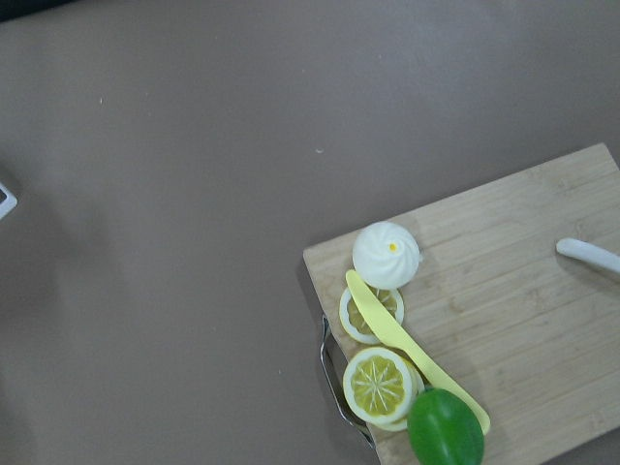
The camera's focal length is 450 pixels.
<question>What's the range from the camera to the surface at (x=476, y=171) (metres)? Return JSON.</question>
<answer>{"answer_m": 0.463}</answer>
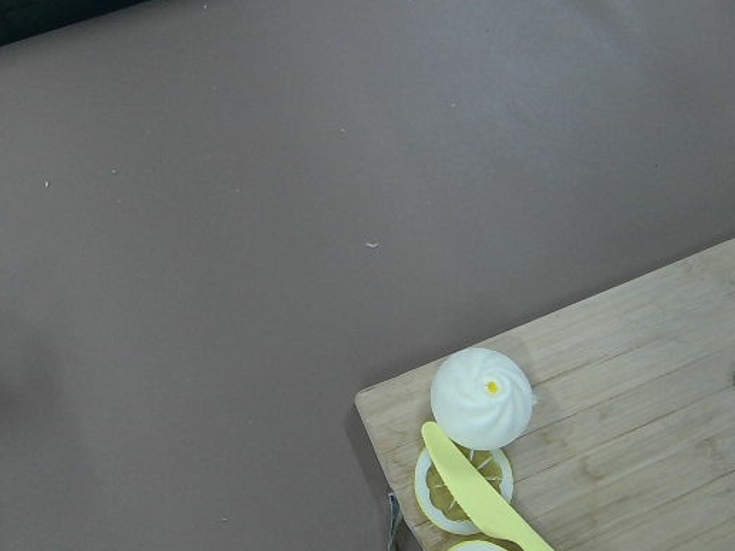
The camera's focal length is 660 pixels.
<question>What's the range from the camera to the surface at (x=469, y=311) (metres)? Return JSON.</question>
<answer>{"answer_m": 0.444}</answer>
